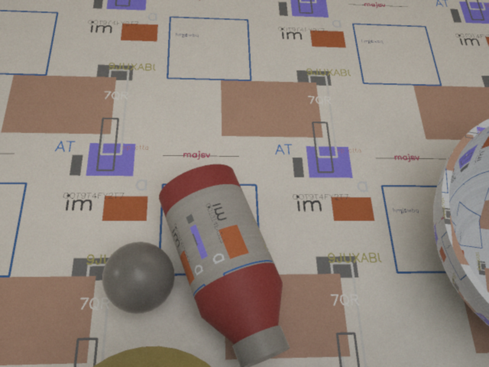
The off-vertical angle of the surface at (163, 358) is 28 degrees.
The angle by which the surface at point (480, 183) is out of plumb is 37 degrees.
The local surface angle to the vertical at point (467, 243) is 90 degrees.
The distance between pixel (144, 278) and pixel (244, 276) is 0.06 metres.
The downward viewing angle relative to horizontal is 63 degrees.
